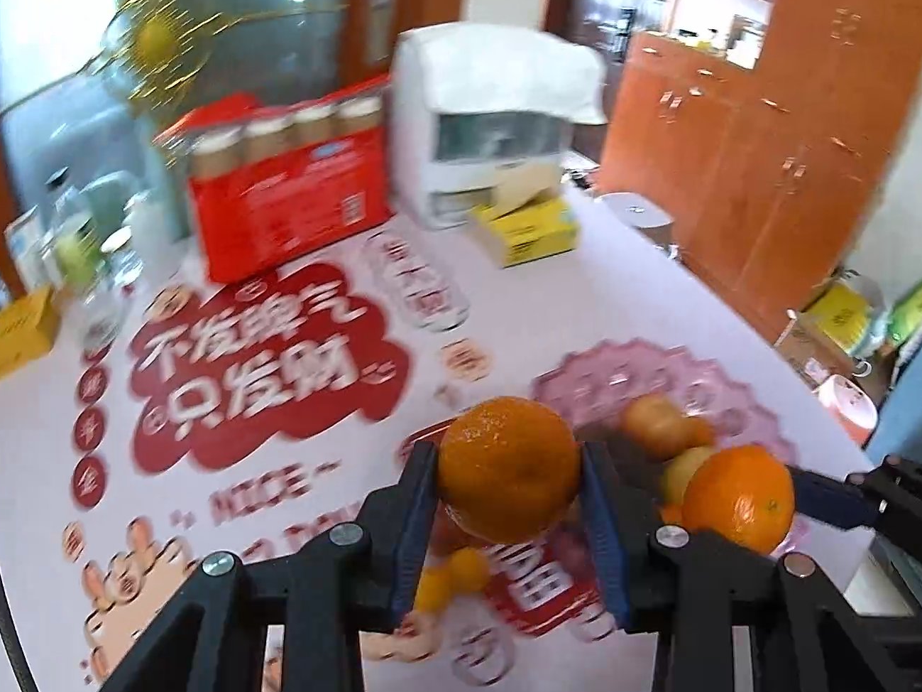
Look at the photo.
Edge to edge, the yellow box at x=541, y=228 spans 8 cm.
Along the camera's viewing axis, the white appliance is 49 cm out.
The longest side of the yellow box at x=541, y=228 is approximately 14 cm.
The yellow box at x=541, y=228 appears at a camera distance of 59 cm.
